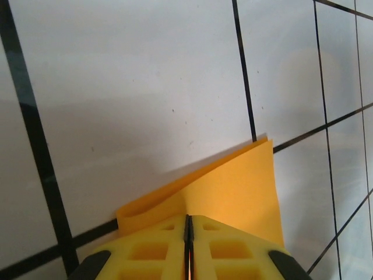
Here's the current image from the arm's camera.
Question: Is the sheet at [233, 187] positioned less than 0.072 m from the arm's fingertips?
(A) No (B) Yes
Answer: (B) Yes

